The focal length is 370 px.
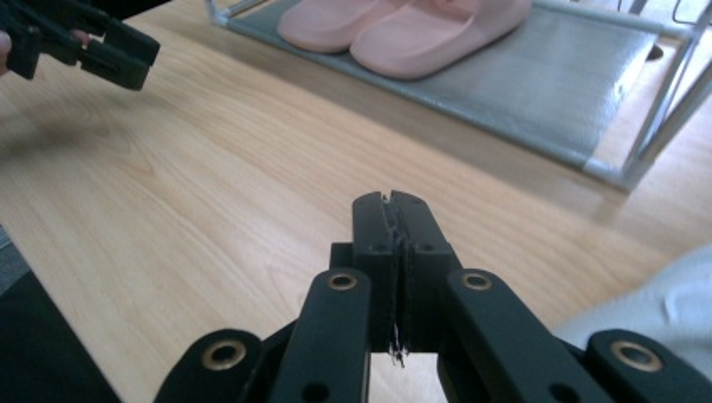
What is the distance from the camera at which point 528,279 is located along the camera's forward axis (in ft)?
0.72

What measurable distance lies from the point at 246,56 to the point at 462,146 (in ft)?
0.87

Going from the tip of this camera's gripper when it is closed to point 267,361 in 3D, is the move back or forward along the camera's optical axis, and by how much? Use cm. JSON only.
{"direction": "back", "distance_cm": 5.4}

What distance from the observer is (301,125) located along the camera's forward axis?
12.81 inches

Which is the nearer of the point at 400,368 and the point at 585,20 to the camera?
the point at 400,368

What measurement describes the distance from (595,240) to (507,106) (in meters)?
0.14

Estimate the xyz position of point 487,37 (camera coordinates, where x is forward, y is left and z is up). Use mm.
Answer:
(376, -137, 169)

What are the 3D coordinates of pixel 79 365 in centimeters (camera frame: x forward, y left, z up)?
(22.8, 17.3, -10.3)

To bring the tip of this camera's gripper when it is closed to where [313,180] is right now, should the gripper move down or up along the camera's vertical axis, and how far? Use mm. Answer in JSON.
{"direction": "up", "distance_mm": 22}

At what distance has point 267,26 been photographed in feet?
1.45

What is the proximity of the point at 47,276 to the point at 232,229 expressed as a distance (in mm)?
122

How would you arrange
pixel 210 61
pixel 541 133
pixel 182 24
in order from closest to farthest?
pixel 541 133, pixel 210 61, pixel 182 24

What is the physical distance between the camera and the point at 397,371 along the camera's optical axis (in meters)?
0.19

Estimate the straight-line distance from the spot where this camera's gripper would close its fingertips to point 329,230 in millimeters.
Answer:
142

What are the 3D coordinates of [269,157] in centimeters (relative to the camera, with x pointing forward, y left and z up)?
(30.1, 7.1, 3.6)

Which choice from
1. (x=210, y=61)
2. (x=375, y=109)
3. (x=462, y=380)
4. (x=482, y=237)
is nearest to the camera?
(x=462, y=380)

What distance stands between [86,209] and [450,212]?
27.1 cm

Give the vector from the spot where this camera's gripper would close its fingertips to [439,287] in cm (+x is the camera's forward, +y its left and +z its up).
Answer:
(-3.6, -0.9, -1.2)

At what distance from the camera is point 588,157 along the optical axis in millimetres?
270

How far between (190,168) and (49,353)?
0.510 feet

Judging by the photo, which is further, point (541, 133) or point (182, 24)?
point (182, 24)

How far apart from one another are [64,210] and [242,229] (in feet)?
0.47

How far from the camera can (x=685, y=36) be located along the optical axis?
1.254 feet

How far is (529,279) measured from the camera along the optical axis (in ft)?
0.72

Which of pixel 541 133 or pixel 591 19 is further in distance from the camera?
pixel 591 19

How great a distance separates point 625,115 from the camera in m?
0.31

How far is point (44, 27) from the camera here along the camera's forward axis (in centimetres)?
24.6
